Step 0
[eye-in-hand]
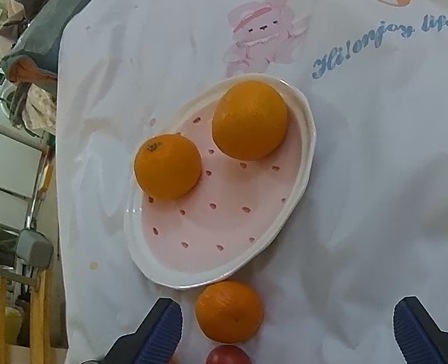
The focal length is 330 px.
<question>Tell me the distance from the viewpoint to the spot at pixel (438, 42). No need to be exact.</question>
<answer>8 inches</answer>
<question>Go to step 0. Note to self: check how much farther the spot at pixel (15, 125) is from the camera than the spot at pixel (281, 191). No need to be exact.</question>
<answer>23 inches</answer>
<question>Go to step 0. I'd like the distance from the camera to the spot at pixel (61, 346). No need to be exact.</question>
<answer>53 inches</answer>
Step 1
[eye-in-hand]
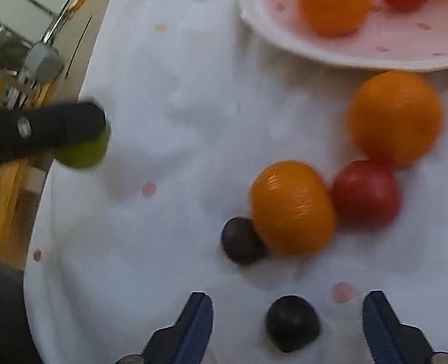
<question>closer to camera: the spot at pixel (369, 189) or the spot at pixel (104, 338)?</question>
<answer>The spot at pixel (369, 189)</answer>
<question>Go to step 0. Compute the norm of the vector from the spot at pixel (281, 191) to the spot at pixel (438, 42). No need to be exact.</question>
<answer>7 inches</answer>
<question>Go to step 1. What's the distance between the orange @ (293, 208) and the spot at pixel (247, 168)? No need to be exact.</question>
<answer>2 inches</answer>
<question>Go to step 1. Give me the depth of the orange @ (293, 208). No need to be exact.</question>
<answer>5 inches</answer>
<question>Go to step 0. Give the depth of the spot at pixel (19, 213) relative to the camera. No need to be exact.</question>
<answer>85 inches</answer>
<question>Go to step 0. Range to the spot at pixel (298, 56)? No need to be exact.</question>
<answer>11 inches</answer>
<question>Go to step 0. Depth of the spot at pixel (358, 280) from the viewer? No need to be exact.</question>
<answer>7 inches</answer>
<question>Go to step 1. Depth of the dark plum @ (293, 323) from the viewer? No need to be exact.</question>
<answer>5 inches</answer>
